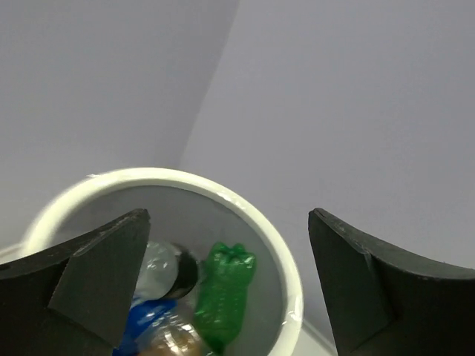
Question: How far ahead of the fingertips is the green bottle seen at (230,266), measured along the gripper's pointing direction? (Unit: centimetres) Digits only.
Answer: 5.3

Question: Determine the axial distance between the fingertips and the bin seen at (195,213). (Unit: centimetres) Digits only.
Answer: 12.9

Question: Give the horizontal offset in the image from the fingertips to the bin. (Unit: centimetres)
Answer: left by 5.2

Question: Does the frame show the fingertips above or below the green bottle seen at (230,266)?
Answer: above

